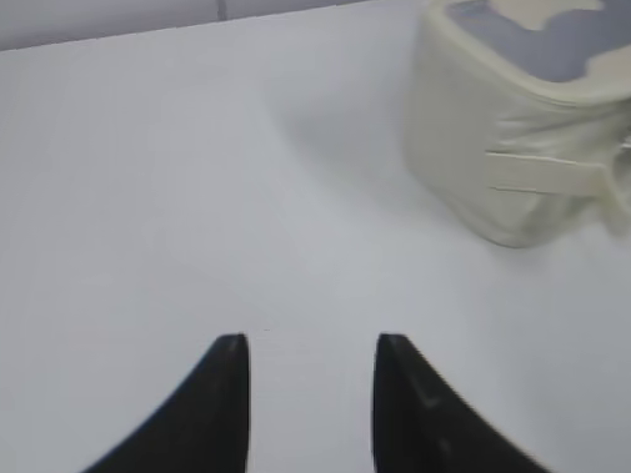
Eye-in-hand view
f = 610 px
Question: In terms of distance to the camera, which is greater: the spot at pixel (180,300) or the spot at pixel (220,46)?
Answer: The spot at pixel (220,46)

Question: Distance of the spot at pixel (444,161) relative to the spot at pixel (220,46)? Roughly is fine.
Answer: Roughly 0.31 metres

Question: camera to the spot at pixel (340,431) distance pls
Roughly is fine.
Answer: Roughly 0.37 metres

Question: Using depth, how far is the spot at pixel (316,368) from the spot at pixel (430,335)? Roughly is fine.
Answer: Roughly 0.08 metres

